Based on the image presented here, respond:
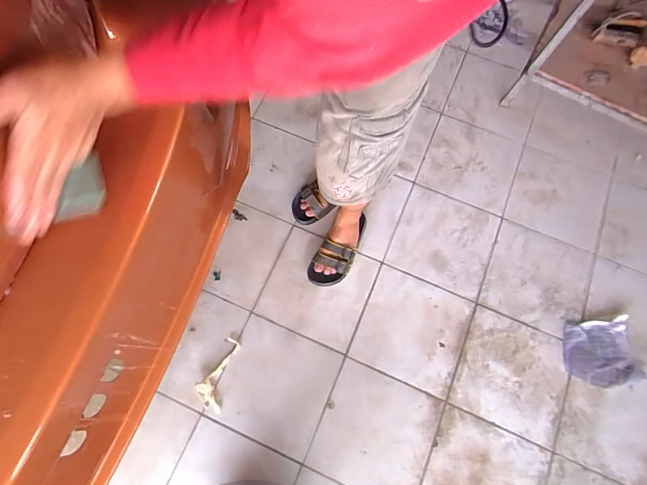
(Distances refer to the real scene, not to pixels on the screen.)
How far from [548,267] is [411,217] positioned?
0.438 meters

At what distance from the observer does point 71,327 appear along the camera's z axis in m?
0.443

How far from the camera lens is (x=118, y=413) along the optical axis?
2.100 feet

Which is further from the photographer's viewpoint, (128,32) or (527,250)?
(527,250)

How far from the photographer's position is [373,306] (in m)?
1.124

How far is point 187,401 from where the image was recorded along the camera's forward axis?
1.002 metres

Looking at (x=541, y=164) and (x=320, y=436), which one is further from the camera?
(x=541, y=164)

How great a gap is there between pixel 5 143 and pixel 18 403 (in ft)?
0.930

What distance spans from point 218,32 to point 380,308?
911 millimetres

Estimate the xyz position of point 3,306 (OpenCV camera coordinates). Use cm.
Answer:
(-36.7, 7.3, 41.7)

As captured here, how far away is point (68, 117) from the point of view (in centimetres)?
37.6

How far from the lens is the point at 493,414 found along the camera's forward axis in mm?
1062

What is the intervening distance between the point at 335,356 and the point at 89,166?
2.718ft

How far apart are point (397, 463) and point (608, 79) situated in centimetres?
130.9

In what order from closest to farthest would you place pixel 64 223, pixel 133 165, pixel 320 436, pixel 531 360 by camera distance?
pixel 64 223, pixel 133 165, pixel 320 436, pixel 531 360

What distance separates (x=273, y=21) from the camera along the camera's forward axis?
1.034ft

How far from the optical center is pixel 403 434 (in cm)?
102.2

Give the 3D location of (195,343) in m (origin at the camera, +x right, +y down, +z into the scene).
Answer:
(-0.361, 0.284, 1.045)

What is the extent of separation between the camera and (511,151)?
4.365ft

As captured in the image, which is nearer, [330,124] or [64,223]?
[64,223]

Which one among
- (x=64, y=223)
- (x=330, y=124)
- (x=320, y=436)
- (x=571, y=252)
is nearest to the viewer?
(x=64, y=223)

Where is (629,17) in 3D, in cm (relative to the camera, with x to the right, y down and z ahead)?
(97.3, -71.9, 125.1)

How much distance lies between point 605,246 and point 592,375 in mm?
398
